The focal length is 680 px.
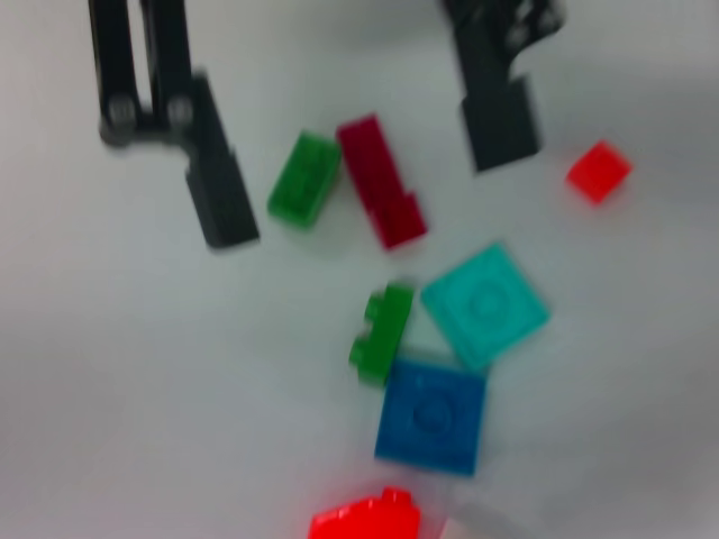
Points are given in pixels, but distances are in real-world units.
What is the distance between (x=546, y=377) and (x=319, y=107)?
0.132 meters

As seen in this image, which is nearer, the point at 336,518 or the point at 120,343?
the point at 336,518

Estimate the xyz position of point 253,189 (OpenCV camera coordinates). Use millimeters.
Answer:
(-42, -31, 253)

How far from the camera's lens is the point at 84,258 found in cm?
24.4

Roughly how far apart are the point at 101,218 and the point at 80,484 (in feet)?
0.303

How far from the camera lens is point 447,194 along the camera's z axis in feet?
0.833

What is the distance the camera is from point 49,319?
0.776 feet

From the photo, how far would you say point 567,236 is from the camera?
0.249 m

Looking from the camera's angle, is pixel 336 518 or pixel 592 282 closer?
pixel 336 518

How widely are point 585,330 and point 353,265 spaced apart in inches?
3.33

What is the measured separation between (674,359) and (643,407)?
0.81 inches

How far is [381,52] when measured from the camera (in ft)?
0.895

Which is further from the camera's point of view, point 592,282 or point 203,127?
point 592,282

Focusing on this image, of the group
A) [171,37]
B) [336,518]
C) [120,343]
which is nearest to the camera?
[171,37]

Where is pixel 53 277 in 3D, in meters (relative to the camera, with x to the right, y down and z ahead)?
(-0.110, 0.002, 0.241)

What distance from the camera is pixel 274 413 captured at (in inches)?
8.95

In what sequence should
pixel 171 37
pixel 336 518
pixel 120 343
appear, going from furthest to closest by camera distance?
pixel 120 343 → pixel 336 518 → pixel 171 37

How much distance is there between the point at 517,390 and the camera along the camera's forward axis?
0.758 ft

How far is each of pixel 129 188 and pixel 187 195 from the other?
21 millimetres

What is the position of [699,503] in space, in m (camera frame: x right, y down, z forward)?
(0.107, 0.074, 0.220)

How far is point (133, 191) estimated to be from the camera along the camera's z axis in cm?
25.2

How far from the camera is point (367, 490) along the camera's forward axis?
0.722 feet

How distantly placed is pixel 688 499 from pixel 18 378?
8.77 inches
